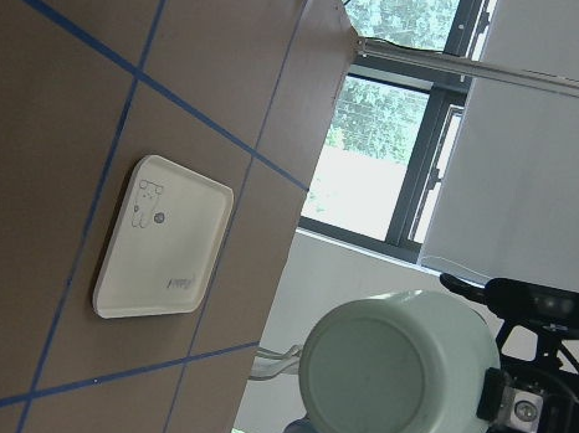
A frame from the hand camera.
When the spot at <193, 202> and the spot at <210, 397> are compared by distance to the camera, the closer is the spot at <193, 202>.
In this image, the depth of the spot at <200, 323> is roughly 106.1 centimeters.
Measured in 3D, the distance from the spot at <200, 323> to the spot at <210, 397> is 24.4 centimeters.
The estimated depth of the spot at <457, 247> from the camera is 234.7 centimeters.
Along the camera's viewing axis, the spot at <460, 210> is 235.3 centimeters out.
